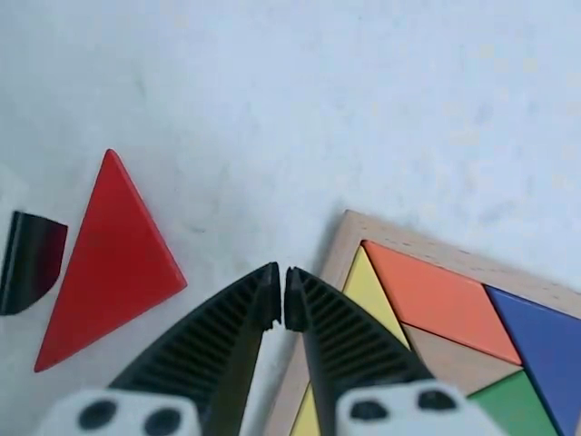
> i need the depth for the surface at 384,64
[A] 2 in [B] 3 in [C] 7 in
[C]
> I need the actual distance from the surface at 238,238 to the surface at 229,138, not the on-screen one.
[A] 2 in [B] 5 in [C] 1 in [D] 3 in
[A]
> In three-dimensional space, how far apart are the surface at 201,343 and the surface at 448,393, in inches? Round it.
2 in
